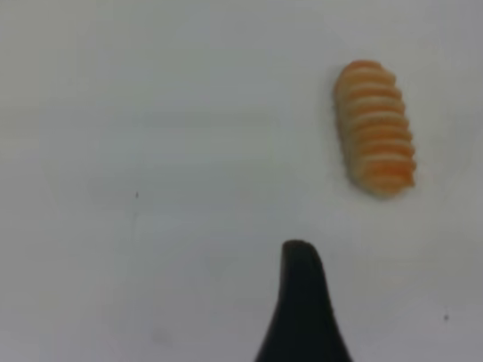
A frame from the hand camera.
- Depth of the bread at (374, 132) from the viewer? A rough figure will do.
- 51 centimeters
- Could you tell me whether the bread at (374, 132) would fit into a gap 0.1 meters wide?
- yes
